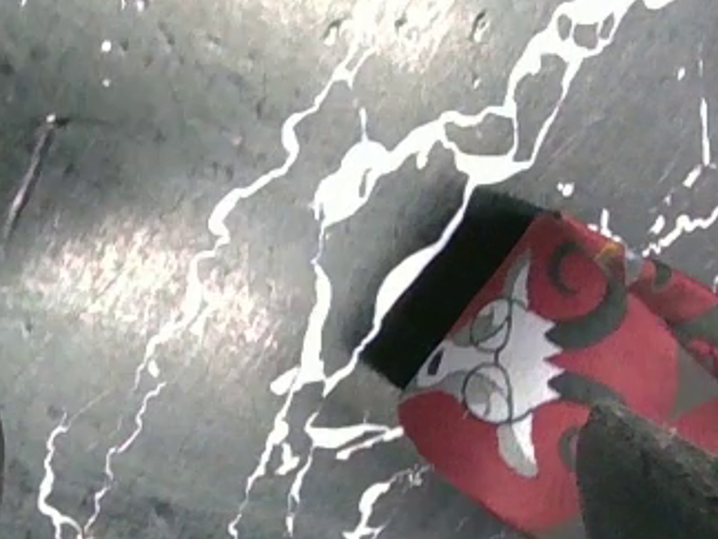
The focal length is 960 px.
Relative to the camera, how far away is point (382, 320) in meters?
0.231

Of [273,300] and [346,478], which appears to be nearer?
[273,300]

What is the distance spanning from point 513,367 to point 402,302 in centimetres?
3.9

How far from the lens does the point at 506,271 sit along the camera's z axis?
8.38 inches

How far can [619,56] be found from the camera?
0.231 meters

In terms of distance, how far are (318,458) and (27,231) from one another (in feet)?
0.302

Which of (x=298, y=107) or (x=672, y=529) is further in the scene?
(x=298, y=107)

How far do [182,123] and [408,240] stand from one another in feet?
0.200

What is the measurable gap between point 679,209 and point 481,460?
97 mm

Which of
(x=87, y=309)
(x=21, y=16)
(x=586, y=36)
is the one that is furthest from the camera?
(x=586, y=36)

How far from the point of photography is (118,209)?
0.196 metres

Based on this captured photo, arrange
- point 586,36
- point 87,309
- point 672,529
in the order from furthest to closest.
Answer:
point 586,36, point 87,309, point 672,529

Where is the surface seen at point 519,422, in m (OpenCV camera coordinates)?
(0.033, 0.031, 0.198)

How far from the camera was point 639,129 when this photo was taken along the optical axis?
0.790 feet

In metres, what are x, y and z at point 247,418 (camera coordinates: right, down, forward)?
(-0.027, 0.035, 0.225)

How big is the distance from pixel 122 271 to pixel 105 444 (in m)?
0.042

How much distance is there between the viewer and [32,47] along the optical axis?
0.585 ft

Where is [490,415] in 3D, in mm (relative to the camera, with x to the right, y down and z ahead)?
(27, 30, 200)

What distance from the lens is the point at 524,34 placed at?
0.718 ft

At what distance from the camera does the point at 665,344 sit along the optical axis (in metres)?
0.195

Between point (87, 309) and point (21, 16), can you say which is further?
point (87, 309)

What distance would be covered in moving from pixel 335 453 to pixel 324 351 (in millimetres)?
29

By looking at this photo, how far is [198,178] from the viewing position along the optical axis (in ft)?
0.657
